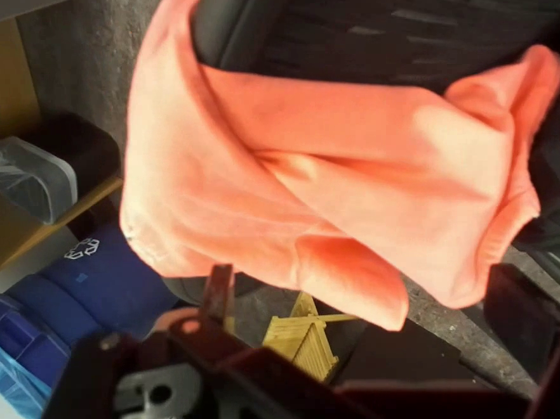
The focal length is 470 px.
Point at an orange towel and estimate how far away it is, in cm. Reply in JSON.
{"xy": [327, 184], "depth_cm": 19.0}
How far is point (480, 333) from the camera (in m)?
1.412
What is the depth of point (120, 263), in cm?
179.5
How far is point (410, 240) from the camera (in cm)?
21.2
